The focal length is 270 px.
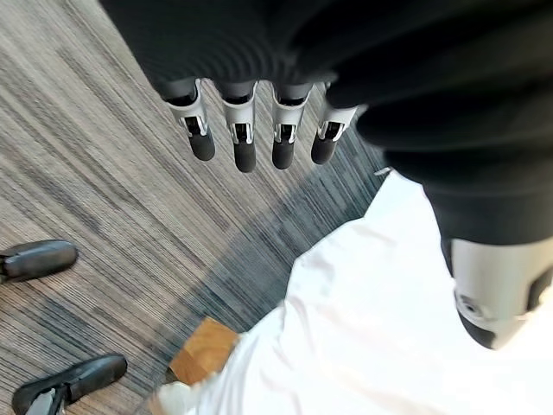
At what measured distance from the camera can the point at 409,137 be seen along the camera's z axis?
62 mm

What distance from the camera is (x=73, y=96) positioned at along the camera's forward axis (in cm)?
53.0

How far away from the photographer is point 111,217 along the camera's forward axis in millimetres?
558

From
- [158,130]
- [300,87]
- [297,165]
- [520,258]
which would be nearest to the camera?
[520,258]

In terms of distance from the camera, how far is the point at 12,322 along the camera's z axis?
1.529ft

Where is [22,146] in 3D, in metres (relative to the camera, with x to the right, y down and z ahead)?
(-0.473, -0.139, 0.489)

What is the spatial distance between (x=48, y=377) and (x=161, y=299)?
21.9 cm

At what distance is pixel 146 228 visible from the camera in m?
0.592

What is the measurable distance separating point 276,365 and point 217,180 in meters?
0.496

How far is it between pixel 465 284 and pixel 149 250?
619 mm

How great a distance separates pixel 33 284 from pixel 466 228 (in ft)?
2.156

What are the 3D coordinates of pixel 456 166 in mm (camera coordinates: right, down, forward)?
(39, -13, 60)

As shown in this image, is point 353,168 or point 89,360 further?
point 353,168

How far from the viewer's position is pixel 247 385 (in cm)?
28.4

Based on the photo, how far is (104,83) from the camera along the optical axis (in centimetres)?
55.4

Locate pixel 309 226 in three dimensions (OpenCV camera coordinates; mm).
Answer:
(87, 13, 866)

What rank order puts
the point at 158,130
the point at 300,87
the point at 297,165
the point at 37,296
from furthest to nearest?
the point at 297,165, the point at 158,130, the point at 37,296, the point at 300,87

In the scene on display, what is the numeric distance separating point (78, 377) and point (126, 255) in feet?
0.750

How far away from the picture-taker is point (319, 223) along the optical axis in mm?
894

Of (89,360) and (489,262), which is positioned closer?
(489,262)

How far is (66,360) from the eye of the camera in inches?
20.01

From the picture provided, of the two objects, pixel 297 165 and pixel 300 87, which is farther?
pixel 297 165

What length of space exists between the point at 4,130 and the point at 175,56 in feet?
2.077
